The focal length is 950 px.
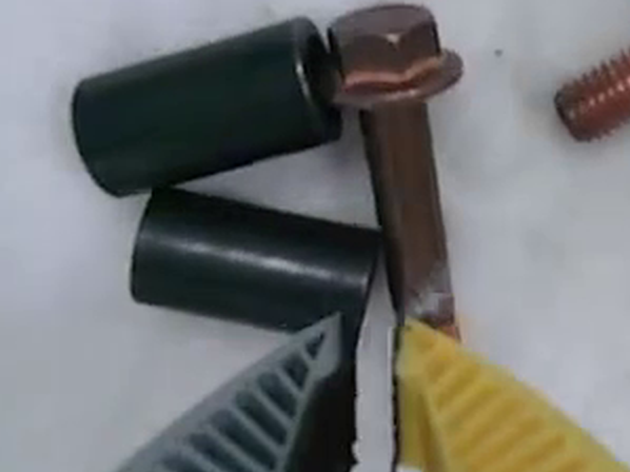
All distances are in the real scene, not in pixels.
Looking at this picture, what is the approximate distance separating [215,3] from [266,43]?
0.015 m

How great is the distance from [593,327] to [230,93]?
7.0 centimetres

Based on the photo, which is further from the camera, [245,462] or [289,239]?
[289,239]

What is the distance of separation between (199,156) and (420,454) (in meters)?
0.057

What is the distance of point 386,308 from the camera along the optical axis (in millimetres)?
160

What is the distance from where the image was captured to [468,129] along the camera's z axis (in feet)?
0.479

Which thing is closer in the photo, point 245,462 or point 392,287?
point 245,462

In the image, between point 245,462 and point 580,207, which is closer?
point 245,462

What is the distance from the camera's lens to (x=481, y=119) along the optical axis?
14.5cm

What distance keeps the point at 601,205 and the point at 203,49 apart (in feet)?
0.216

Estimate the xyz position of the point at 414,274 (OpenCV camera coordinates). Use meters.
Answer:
(0.015, 0.006, 0.147)

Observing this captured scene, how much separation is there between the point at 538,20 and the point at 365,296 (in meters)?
0.050

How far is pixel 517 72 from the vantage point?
5.55 inches

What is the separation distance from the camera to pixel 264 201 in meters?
0.157

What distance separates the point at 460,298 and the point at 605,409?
0.106ft

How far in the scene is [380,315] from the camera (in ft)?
0.529

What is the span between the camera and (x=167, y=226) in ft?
0.497

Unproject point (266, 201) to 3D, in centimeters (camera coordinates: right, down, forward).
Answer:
(-0.8, -0.6, 15.7)

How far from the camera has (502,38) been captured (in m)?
0.139

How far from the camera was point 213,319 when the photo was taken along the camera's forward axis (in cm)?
15.7

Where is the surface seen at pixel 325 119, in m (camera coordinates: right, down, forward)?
(0.002, -0.017, 0.140)
